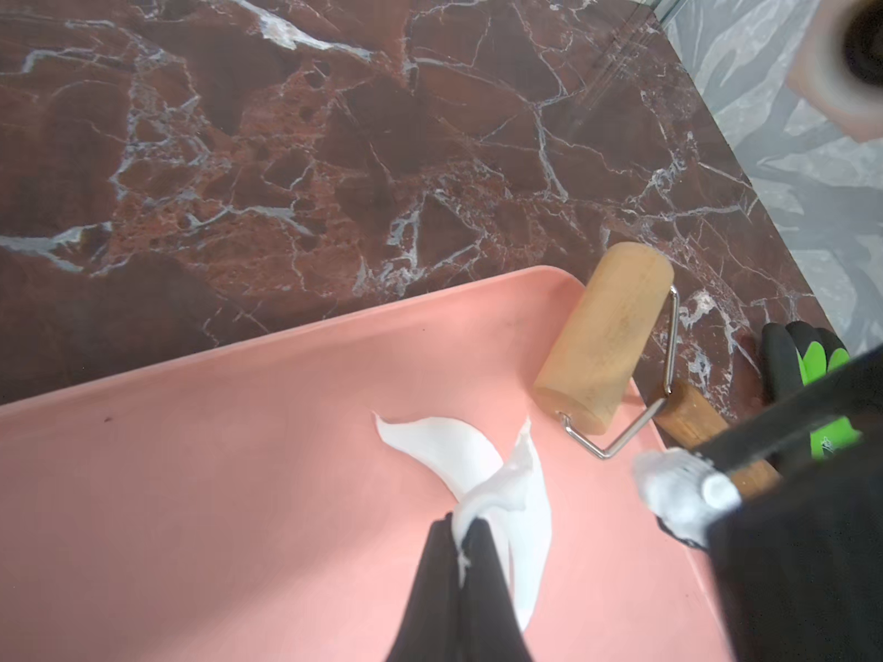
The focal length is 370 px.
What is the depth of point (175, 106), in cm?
18.2
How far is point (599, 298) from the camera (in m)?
0.193
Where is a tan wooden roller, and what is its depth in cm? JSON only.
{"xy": [581, 382], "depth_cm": 17.1}
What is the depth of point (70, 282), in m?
0.143
